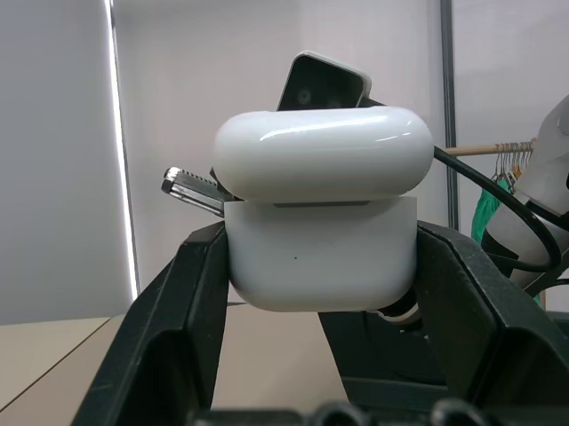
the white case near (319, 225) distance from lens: 8.7 cm
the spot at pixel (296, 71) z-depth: 17.6 cm
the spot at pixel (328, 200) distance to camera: 8.1 cm
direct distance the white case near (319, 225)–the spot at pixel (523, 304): 4.5 cm
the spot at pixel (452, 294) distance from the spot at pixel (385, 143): 3.4 cm
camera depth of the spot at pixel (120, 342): 6.0 cm
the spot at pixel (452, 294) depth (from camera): 7.0 cm
